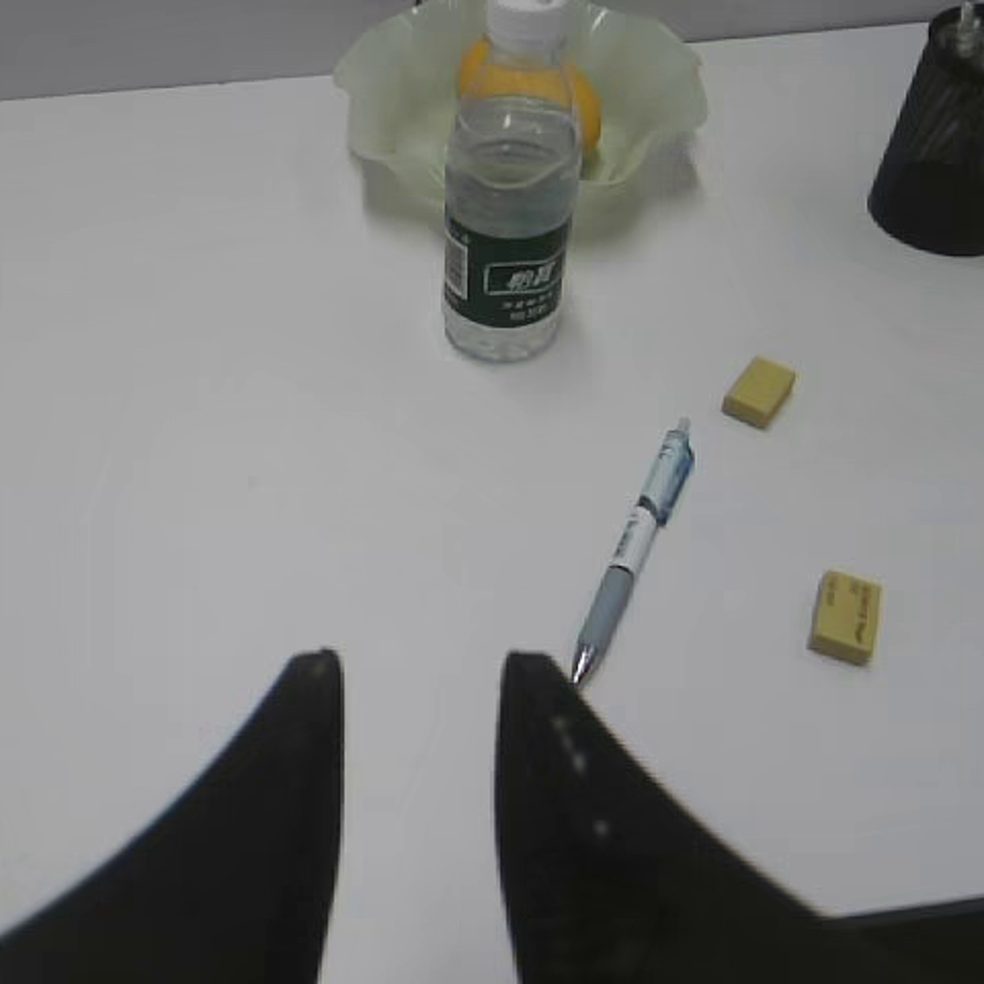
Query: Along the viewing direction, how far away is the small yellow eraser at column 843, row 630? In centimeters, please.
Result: 38.5 cm.
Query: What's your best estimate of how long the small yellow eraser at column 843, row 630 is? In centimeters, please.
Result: 3.3 cm.
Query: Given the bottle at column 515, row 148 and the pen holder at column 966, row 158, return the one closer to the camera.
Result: The bottle.
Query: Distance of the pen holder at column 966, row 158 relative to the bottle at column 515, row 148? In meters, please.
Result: 0.257 m.
